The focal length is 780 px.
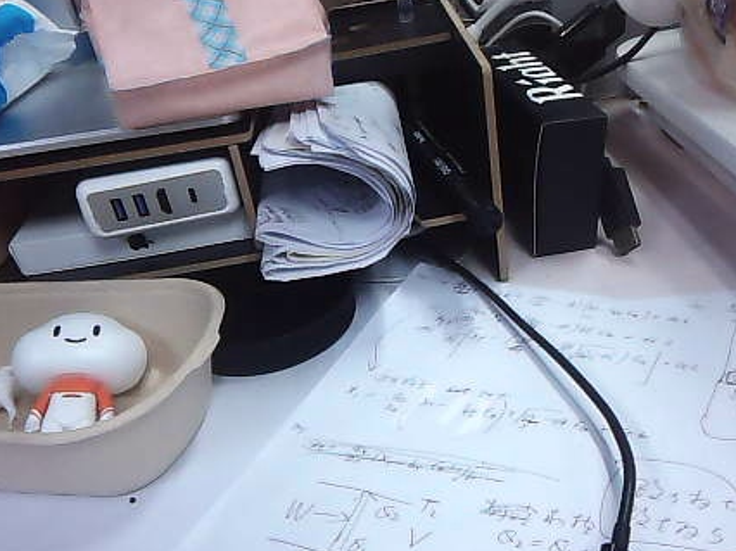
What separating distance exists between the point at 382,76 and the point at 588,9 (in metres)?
0.20

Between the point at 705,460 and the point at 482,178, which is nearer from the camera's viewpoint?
the point at 705,460

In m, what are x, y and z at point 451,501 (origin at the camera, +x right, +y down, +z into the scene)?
(0.032, 0.087, 0.304)

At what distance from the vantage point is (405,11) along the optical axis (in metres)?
0.52

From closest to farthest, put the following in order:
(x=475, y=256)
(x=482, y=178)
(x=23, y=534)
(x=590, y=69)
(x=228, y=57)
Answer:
(x=23, y=534) → (x=228, y=57) → (x=482, y=178) → (x=475, y=256) → (x=590, y=69)

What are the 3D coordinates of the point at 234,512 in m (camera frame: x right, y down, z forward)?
(-0.053, 0.095, 0.318)

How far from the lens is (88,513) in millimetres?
331

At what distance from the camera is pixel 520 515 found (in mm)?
293

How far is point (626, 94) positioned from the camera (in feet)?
2.12

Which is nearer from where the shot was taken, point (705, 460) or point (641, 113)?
point (705, 460)

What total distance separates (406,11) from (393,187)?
20.4 cm

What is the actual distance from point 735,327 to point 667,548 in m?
0.14

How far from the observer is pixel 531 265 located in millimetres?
449

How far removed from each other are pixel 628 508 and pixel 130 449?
19.2cm

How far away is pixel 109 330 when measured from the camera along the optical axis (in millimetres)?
374

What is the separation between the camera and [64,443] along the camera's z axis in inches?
11.86

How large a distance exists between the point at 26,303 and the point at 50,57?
15.6 centimetres

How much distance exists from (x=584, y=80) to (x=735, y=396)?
0.34 meters

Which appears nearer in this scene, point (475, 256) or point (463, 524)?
point (463, 524)

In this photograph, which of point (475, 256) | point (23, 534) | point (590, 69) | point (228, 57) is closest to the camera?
point (23, 534)

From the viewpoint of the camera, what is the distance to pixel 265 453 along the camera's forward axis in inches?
13.57

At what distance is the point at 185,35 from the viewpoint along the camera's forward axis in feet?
1.19

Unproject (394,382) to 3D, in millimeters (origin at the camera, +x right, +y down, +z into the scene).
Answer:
(13, 51, 374)
